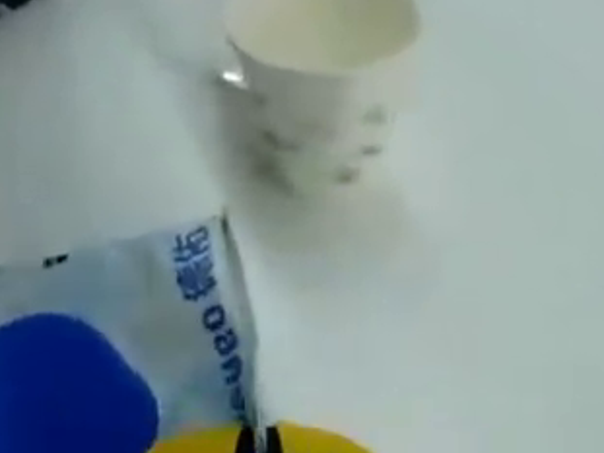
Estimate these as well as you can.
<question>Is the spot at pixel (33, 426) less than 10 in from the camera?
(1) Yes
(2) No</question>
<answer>1</answer>
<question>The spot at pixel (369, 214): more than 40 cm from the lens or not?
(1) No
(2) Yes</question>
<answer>1</answer>
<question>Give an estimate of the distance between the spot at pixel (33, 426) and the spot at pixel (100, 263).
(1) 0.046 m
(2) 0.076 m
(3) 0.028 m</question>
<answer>2</answer>
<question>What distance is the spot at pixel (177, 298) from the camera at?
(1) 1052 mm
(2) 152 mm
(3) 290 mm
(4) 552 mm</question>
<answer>2</answer>
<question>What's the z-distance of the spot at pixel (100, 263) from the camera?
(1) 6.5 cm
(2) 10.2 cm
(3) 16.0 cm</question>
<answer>3</answer>
